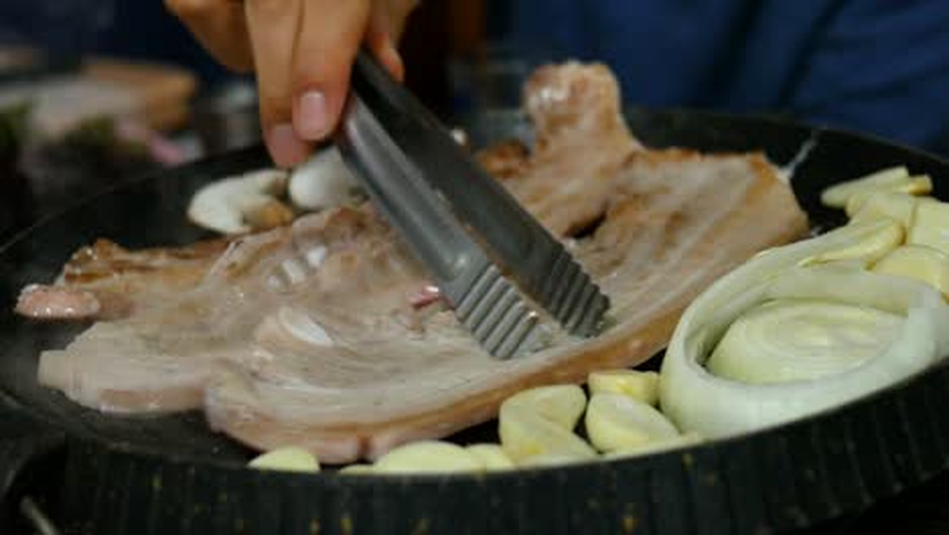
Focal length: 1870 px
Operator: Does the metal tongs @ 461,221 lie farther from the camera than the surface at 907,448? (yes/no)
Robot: yes
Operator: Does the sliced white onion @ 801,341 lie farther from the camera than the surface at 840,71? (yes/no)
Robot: no
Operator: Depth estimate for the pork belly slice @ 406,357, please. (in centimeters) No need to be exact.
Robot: 56 centimeters
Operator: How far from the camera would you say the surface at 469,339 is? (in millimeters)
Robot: 570 millimeters
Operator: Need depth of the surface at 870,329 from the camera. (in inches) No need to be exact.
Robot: 21 inches
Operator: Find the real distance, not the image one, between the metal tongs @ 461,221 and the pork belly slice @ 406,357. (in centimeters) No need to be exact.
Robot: 5 centimeters
